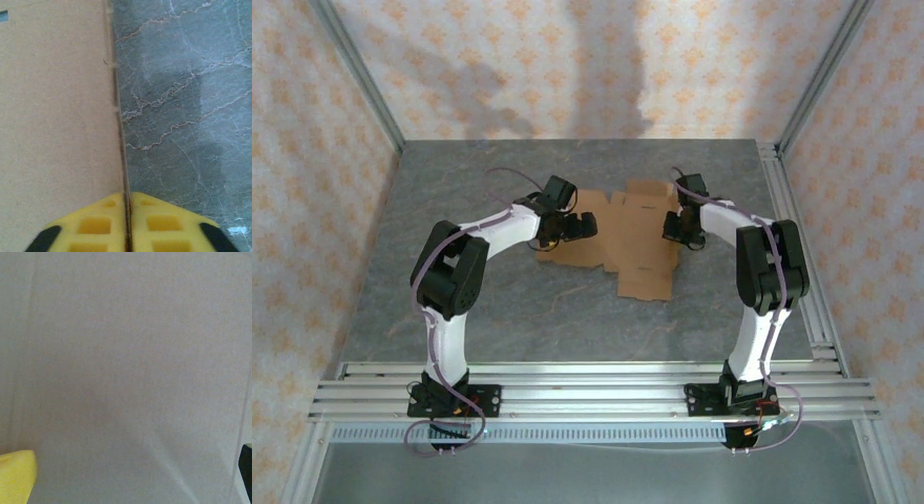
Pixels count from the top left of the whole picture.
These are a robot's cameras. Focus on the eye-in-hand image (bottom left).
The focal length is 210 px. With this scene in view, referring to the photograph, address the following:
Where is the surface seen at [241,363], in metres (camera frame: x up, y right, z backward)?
(0.011, 0.083, -0.144)

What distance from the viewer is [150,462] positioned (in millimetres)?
129

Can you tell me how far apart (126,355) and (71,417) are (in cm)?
4.5

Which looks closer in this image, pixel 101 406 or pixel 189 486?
pixel 101 406

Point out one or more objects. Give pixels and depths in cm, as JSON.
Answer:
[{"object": "unmarked cardboard", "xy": [137, 357], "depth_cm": 12.1}]

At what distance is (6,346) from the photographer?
101 mm

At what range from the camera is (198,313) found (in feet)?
0.43

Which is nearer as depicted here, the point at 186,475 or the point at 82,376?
the point at 82,376

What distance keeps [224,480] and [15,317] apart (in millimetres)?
170

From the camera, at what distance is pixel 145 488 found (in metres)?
0.13

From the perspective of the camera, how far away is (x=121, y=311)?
0.380ft

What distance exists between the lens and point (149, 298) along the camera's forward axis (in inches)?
4.72

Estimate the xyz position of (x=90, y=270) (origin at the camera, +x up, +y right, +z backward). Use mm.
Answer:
(57, -19, -109)

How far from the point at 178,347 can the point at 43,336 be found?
7.8cm

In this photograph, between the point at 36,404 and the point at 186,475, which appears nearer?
the point at 36,404

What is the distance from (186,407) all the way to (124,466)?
0.177ft

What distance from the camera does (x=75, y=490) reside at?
116 millimetres

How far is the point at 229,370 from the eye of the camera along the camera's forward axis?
14.1 centimetres
